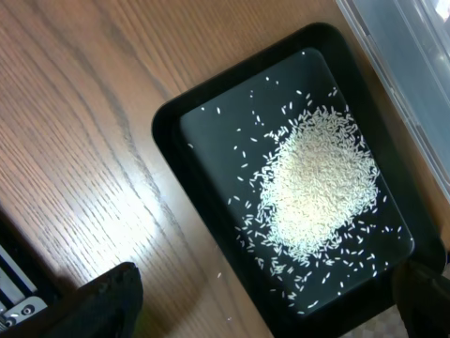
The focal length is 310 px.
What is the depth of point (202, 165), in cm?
30.2
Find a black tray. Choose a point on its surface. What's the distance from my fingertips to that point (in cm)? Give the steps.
Where the fingertips would meet: pixel (262, 277), depth ≈ 9.5 cm
Black tray: pixel (307, 62), depth ≈ 30.0 cm
Forward = object depth - fingertip depth = 30.0 - 9.5 = 20.5 cm
Right of the fingertips ≈ 4.3 cm
Down from the fingertips ≈ -13.9 cm
Total distance = √(forward² + right² + down²) = √(20.5² + 4.3² + (-13.9)²) = 25.1 cm
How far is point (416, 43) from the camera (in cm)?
23.7
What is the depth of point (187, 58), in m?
0.291
